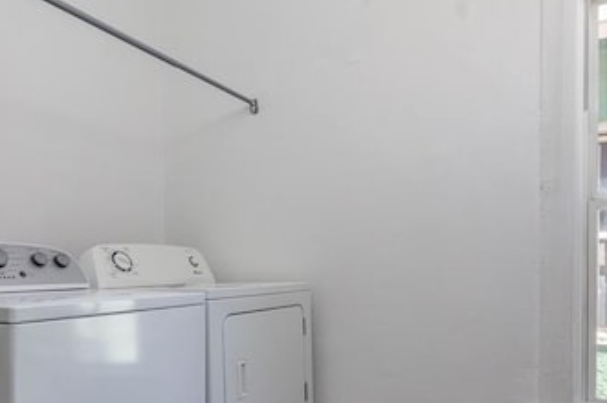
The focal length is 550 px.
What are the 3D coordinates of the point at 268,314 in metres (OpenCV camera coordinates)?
(-0.12, 0.39, 1.87)

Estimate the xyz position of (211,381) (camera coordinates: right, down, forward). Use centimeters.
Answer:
(-27, 53, 157)

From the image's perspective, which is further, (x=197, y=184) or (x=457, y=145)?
(x=197, y=184)

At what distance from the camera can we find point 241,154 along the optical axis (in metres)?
2.43

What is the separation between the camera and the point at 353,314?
211 centimetres

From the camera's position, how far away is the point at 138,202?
2491mm

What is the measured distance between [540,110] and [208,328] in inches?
50.9

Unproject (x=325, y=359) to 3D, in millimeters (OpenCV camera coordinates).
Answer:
(88, 633, 2135)

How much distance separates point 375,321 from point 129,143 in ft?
4.38

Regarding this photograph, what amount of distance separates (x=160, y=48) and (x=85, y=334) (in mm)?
1807

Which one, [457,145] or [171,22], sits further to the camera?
[171,22]

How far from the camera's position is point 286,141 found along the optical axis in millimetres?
2326

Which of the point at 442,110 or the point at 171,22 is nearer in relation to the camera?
the point at 442,110

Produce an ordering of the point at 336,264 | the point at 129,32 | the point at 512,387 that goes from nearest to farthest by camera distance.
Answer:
the point at 512,387
the point at 336,264
the point at 129,32

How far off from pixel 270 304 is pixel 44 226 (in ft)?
3.04

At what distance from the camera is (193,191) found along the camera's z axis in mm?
2532

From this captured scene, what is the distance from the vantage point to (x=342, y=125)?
2.22 metres

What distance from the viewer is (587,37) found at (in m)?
1.94

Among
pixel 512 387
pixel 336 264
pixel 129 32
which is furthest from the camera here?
pixel 129 32

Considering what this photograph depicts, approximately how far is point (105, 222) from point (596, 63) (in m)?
1.94

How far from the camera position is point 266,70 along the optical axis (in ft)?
7.90

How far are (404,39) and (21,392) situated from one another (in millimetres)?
1725

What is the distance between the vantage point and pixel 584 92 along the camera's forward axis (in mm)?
1917
